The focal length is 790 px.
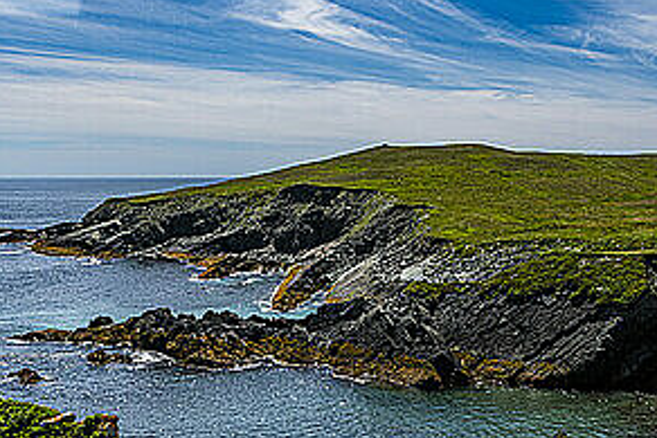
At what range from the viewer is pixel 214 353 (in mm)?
59263

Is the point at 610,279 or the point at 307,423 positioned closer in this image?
the point at 307,423

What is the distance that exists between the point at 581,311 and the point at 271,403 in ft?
75.9

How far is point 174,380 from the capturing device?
5348cm

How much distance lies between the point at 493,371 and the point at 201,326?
25797 millimetres

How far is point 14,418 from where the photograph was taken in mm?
21041

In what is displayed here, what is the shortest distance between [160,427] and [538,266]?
1387 inches

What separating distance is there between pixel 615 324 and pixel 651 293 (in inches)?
201

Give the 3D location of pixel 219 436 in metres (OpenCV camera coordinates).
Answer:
(-5.56, 11.25, 40.66)

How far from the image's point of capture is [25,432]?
2068 cm

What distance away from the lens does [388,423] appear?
1659 inches

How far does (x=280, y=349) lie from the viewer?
198 feet

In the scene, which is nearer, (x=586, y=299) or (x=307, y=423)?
(x=307, y=423)

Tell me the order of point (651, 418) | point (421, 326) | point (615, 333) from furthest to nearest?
point (421, 326) → point (615, 333) → point (651, 418)

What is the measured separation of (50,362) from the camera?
60.4m

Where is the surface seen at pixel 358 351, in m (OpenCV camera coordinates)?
(2.30, 9.93, 58.50)

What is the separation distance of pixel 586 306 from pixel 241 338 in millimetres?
26802

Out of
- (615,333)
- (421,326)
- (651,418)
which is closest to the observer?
(651,418)

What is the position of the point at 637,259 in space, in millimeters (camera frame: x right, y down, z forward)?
(24399, 3156, 60374)

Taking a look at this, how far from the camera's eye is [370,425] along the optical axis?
4188cm

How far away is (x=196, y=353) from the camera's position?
5894 centimetres

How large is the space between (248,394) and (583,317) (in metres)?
23.5

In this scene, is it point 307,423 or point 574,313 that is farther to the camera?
point 574,313
